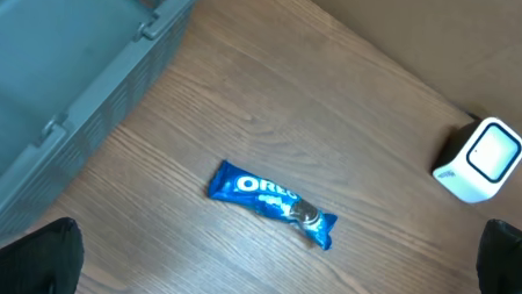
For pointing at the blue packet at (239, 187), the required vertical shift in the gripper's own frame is down.
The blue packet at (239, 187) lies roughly 430 mm from the fingertips.
